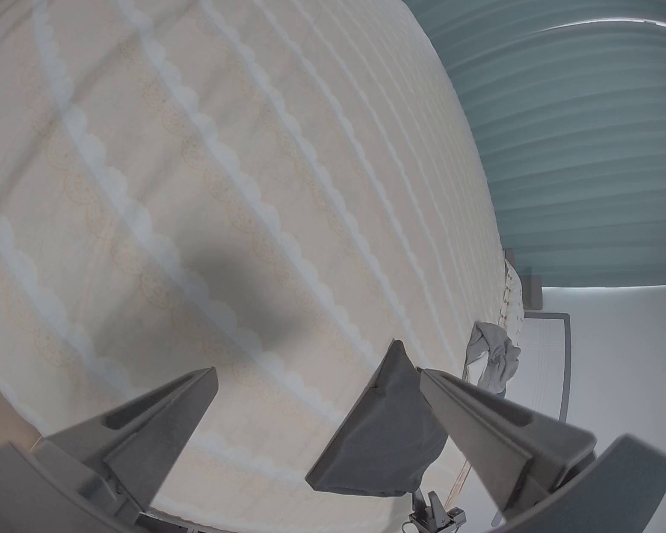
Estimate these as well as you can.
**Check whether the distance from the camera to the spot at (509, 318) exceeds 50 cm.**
yes

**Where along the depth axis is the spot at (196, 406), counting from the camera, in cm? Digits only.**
6.8

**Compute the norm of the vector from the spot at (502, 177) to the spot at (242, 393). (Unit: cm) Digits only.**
168.9

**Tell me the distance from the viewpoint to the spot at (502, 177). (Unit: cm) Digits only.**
117.5

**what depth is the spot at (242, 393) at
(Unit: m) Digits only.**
0.144

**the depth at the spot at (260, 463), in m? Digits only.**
0.146

